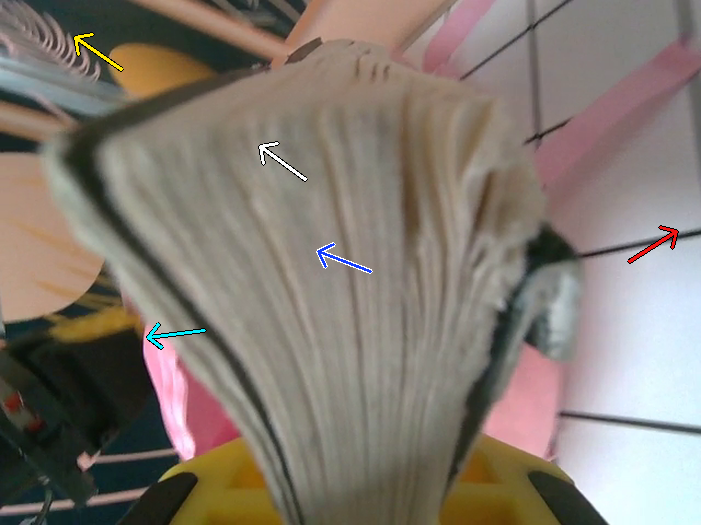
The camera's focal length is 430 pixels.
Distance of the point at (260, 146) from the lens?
About 5.0 cm.

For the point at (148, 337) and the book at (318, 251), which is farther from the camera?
The point at (148, 337).

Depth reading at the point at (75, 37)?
About 59.5 cm.

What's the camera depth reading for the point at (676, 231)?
About 23.5 cm.

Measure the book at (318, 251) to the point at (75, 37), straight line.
About 73.5 cm.

